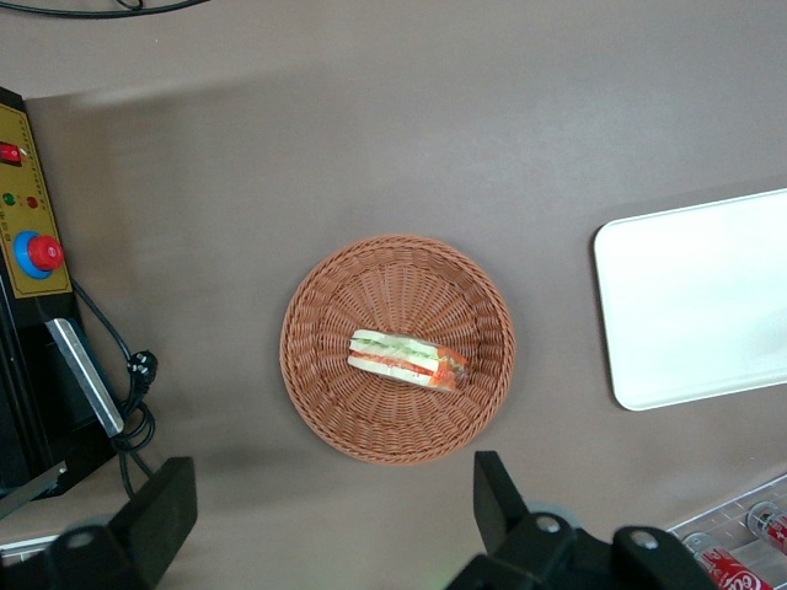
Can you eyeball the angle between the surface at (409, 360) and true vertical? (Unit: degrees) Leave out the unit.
44
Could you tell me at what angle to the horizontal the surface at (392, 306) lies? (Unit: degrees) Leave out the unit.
1
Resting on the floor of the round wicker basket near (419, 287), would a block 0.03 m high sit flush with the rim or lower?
Yes
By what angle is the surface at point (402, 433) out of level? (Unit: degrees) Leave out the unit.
52
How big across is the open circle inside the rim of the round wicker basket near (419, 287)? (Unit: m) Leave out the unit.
0.27
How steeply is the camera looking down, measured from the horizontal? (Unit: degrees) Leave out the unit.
85
